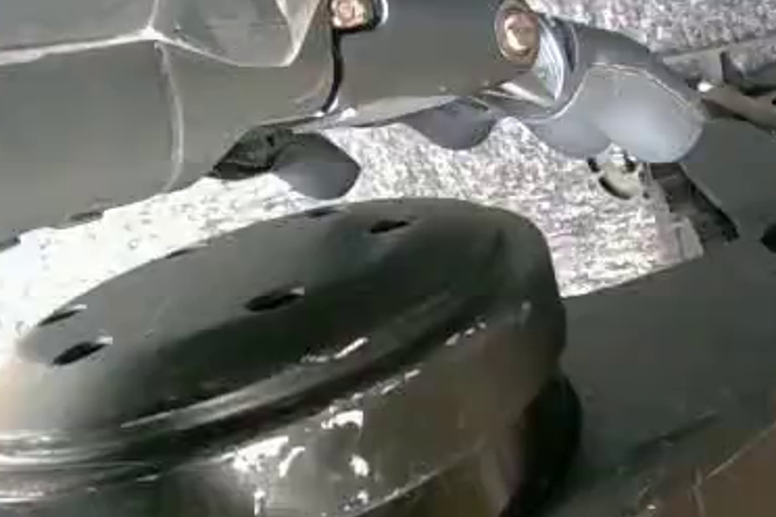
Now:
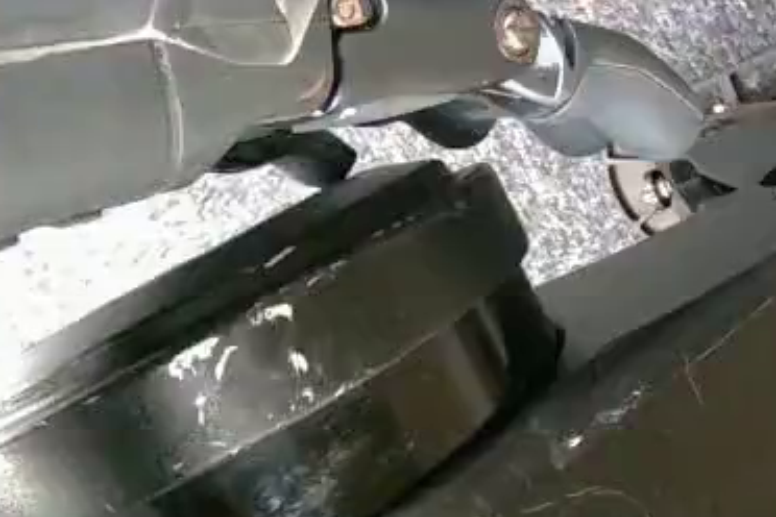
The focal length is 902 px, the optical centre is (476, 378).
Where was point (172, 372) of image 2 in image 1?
[235, 463]
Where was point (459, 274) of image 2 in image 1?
[516, 378]
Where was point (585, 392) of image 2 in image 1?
[605, 500]
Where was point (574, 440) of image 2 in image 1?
out of view
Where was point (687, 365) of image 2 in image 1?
[697, 480]
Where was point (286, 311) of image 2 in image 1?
[357, 418]
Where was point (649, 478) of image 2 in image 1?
out of view
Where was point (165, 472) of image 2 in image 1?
out of view
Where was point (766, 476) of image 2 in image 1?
out of view
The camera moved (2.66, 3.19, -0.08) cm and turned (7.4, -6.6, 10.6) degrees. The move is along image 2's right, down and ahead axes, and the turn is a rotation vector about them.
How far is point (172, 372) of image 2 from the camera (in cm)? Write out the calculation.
Same point in image 1: (235, 463)
Lens distortion: small
With the camera's turn undone = (235, 463) rotated by (-7.4, 6.6, -10.6) degrees = (369, 613)
Disparity in y = 613 - 372 = 241 px
Pixels from centre = 613 - 378 = 235 px
Depth = (focal length * move down - pixels from centre * move ahead) / disparity = (902 * 3.19 - 235 * (-0.08)) / 241 = (2877.38 - (-18.8)) / 241 = 2896.18 / 241 = 12.0 cm
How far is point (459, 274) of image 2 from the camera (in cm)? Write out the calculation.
Same point in image 1: (516, 378)
Lens distortion: small
With the camera's turn undone = (516, 378) rotated by (-7.4, 6.6, -10.6) degrees = (632, 478)
Disparity in y = 478 - 274 = 204 px
Pixels from centre = 478 - 378 = 100 px
Depth = (focal length * move down - pixels from centre * move ahead) / disparity = (902 * 3.19 - 100 * (-0.08)) / 204 = (2877.38 - (-8)) / 204 = 2885.38 / 204 = 14.1 cm
